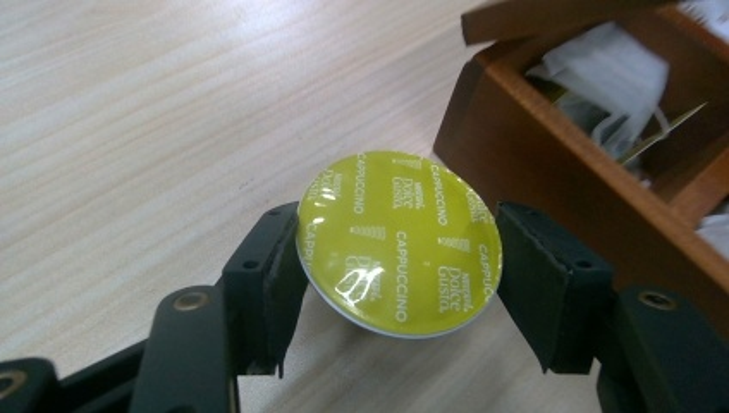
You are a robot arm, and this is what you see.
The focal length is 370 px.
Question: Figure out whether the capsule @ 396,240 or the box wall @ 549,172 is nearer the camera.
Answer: the capsule

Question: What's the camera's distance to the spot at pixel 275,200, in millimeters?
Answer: The depth is 142 millimeters.

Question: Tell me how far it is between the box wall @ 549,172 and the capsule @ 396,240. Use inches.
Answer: Roughly 2.2 inches in a straight line.

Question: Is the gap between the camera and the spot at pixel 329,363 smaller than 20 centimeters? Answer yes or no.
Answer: Yes.

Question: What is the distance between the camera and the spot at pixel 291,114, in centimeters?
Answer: Maybe 15.8 centimeters.

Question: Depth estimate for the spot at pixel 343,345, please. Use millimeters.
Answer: I'd say 124 millimeters.

